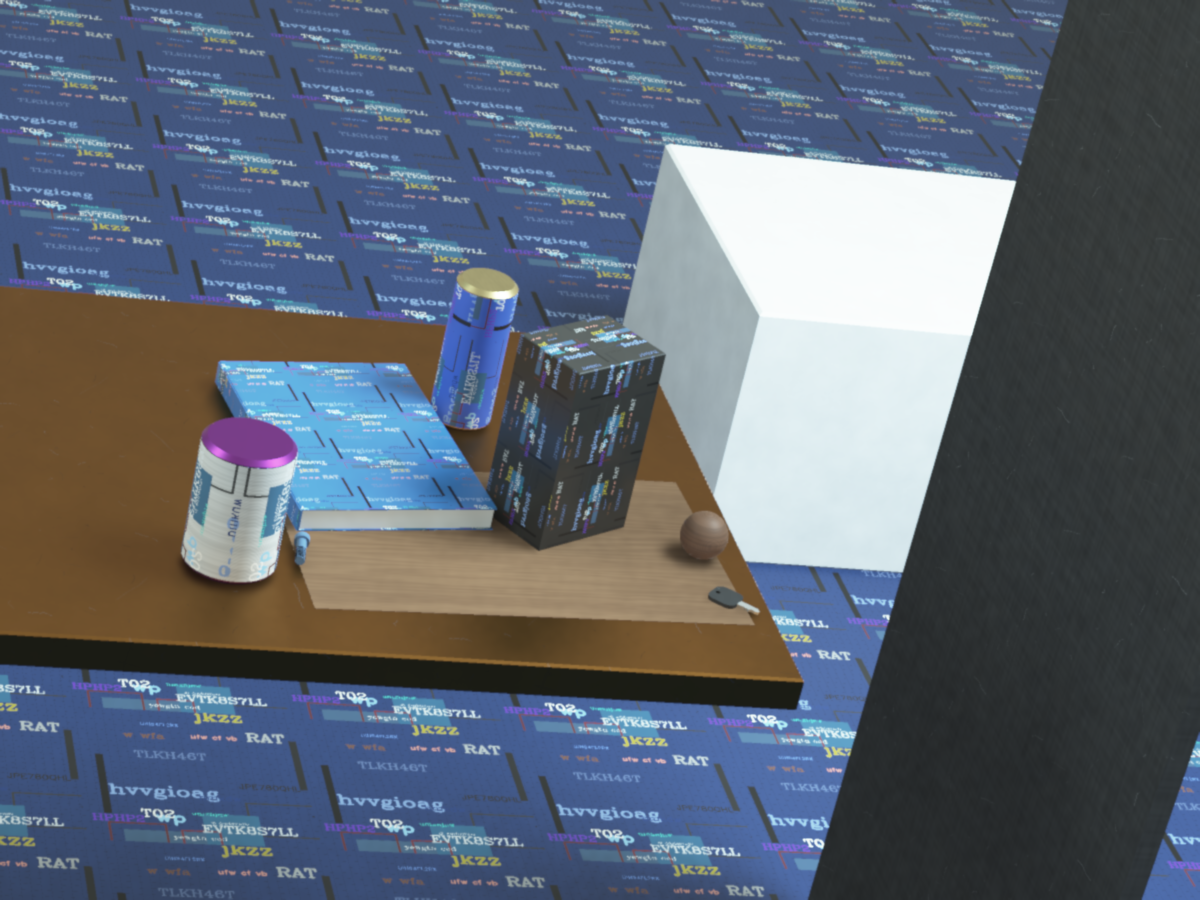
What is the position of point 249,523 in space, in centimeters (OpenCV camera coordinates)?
(-26.5, 5.6, 258.5)

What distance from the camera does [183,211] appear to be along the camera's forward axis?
473.4 centimetres

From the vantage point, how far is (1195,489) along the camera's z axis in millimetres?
2763

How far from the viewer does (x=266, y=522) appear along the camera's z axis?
2.593m

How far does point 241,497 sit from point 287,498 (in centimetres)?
4.5

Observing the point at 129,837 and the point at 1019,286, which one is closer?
the point at 1019,286

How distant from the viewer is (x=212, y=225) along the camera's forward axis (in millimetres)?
4714

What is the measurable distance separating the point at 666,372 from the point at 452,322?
147.2cm

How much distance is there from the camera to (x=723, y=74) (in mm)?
5643

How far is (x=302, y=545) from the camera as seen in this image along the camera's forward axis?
266.7 cm

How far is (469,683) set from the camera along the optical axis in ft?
8.529

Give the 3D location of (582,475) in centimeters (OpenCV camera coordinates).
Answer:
(-1.4, 2.1, 274.9)

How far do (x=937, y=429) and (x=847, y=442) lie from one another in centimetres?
11.3

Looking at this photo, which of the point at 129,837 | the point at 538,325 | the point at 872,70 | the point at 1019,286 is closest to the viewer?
the point at 1019,286

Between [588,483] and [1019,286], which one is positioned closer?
[588,483]

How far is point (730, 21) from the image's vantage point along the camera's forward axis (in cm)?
587.5

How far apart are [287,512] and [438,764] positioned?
967 millimetres
